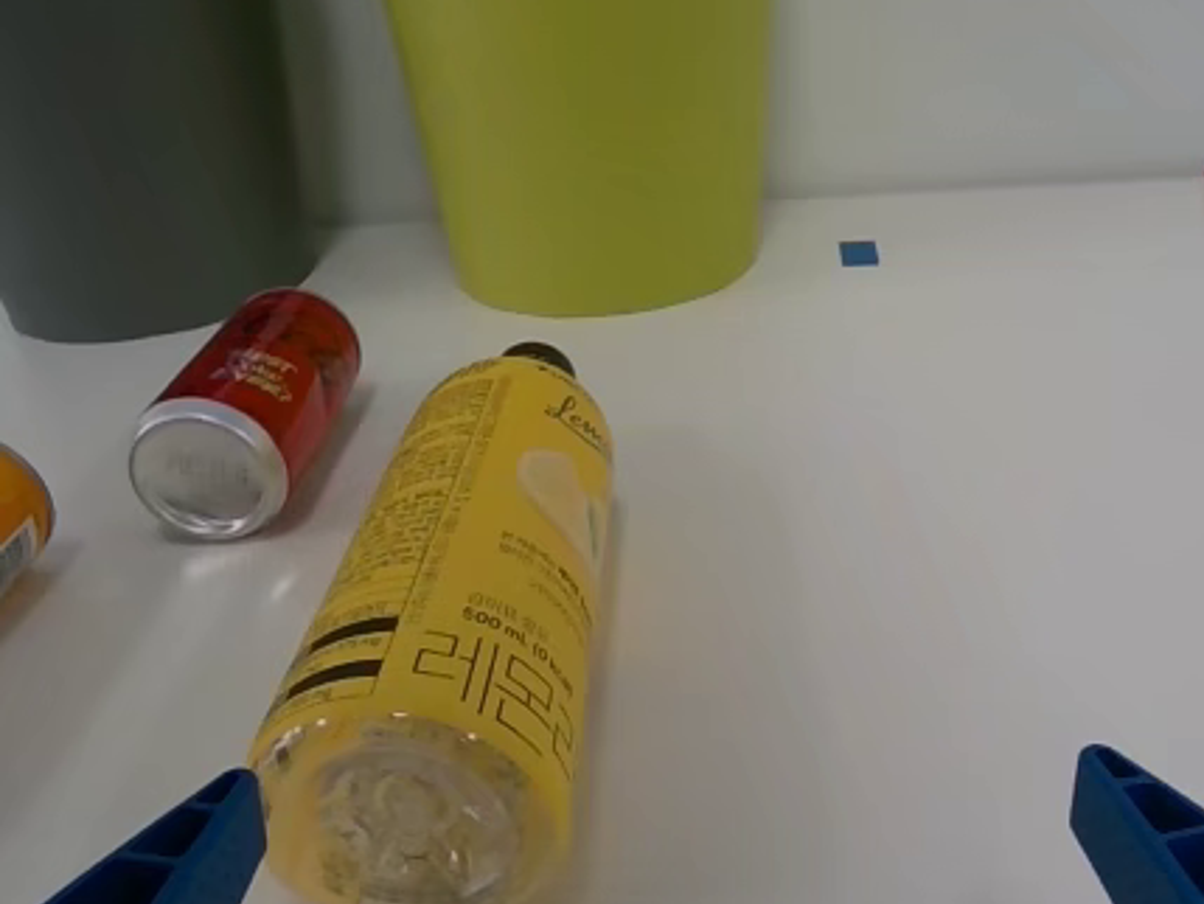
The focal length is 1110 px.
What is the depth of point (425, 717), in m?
0.20
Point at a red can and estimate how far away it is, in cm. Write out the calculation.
Pixel: (245, 411)
Edge pixels: (189, 364), (310, 468)
Size in the image = √((310 − 189)² + (468 − 364)²) = 160 px
Physical size ≈ 5.2 cm
Depth = focal length × physical size ÷ size in the image = 1110 × 5.2 ÷ 160 = 36.1 cm
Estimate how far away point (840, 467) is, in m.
0.39
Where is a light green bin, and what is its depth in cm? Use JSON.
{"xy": [573, 18], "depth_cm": 44.8}
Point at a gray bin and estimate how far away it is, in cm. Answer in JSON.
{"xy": [130, 77], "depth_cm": 48.5}
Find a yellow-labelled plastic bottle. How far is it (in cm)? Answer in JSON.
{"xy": [464, 624], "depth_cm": 21.7}
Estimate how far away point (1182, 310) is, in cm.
48.5
